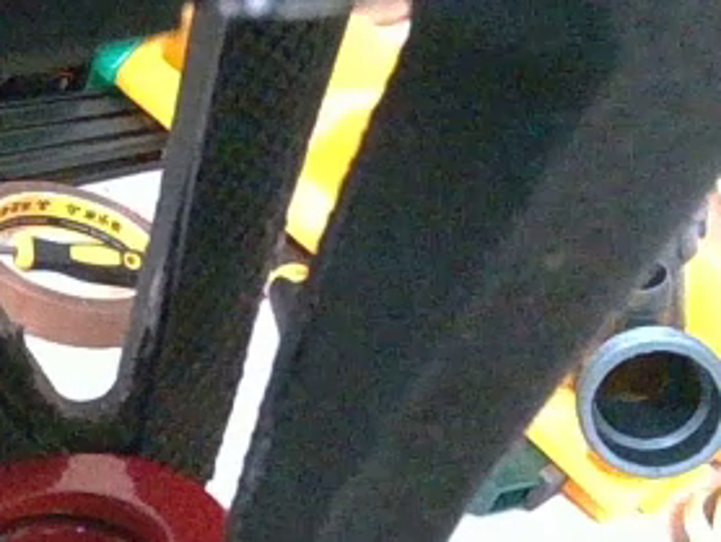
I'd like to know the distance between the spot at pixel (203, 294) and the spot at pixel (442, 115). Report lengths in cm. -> 4.9 centimetres
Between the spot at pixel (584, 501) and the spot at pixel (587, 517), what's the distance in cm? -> 0.7 centimetres
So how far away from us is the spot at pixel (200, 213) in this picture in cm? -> 9.2 centimetres
